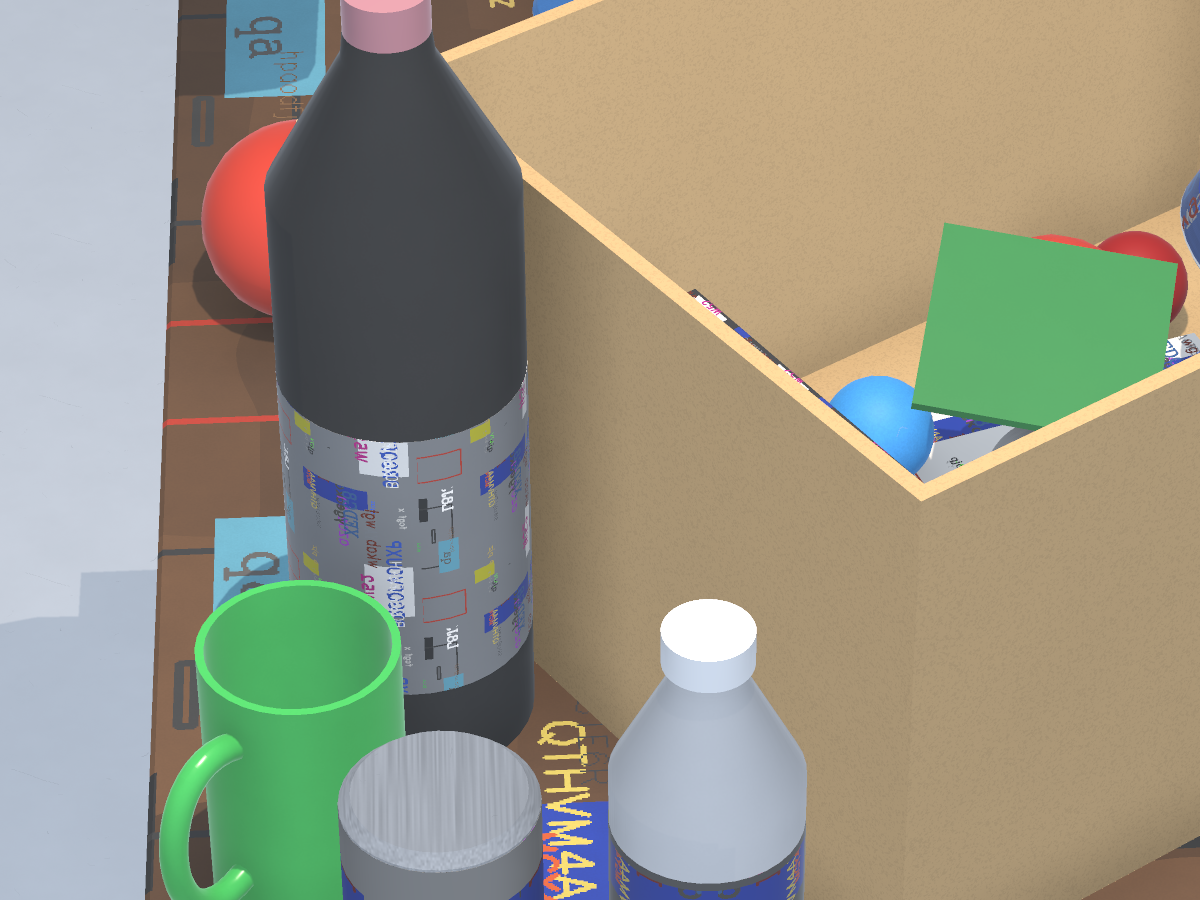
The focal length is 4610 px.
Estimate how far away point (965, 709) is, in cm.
152.1
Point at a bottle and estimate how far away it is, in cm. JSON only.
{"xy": [707, 774], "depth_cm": 144.6}
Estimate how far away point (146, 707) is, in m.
2.945
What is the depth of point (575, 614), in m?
1.681
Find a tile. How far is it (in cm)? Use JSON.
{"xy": [1037, 327], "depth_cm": 166.9}
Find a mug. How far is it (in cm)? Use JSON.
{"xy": [282, 752], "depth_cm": 155.1}
